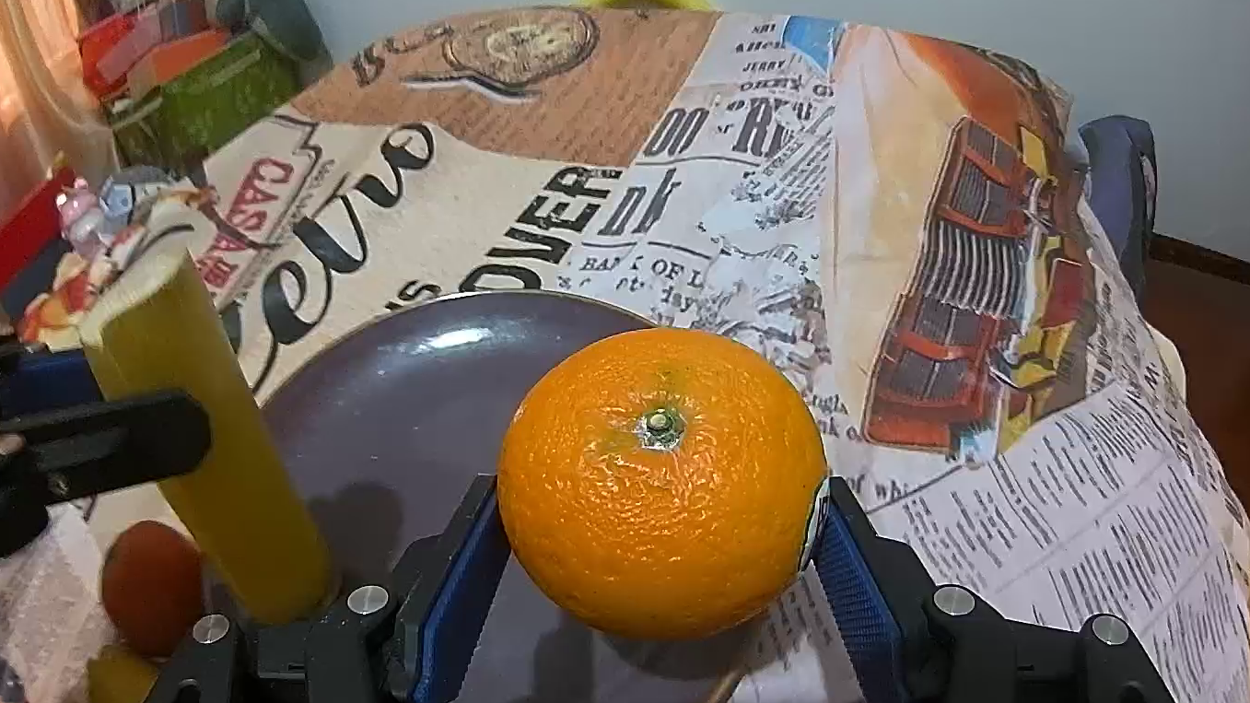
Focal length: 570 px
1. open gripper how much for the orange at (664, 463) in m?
0.057m.
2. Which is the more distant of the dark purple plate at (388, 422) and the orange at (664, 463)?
The dark purple plate.
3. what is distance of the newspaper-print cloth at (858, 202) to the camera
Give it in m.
0.264m.
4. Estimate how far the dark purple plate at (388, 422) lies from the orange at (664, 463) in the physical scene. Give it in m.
0.152m.
